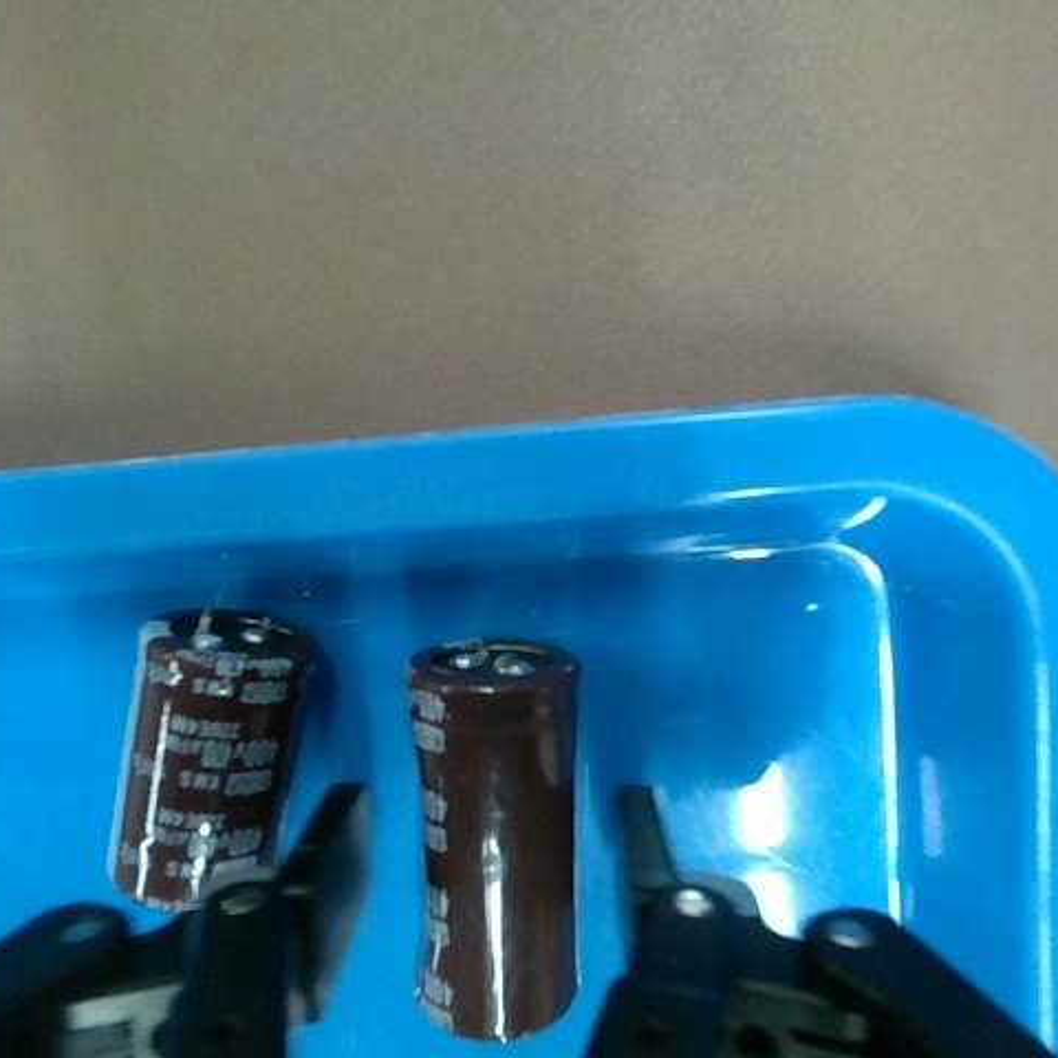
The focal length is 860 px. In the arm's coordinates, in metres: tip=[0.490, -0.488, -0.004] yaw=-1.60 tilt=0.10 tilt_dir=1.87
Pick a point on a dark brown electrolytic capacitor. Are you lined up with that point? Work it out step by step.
Dark brown electrolytic capacitor: pixel (492, 838)
Spot straight below the gripper: (489, 861)
Gap right in the image ≈ 0.007 m
Gap up in the image ≈ 0.021 m
Image right, in the arm's axes = (cos(yaw), sin(yaw)) = (cos(-1.60), sin(-1.60)) = (-0.029, -1.000)
Image up, in the arm's axes = (-sin(yaw), cos(yaw)) = (1.000, -0.029)
Move = gap right × image right + gap up × image up = 0.007 × (-0.029, -1.000) + 0.021 × (1.000, -0.029) = (0.021, -0.008) m
Goal = tip + move = (0.490, -0.488) + (0.021, -0.008) = (0.511, -0.496) m
Distance to move = √(0.021² + (-0.008)²) = 0.022 m
Lined up (within 0.02 m)? 0.022 ≥ 0.02, so no
